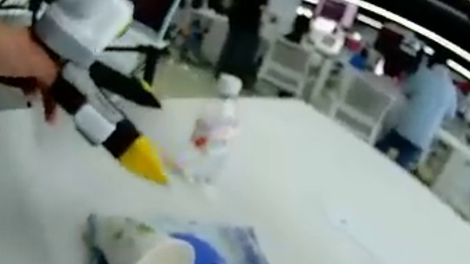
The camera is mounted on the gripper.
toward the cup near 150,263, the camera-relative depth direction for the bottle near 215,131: closer
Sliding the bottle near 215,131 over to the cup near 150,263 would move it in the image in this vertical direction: down.
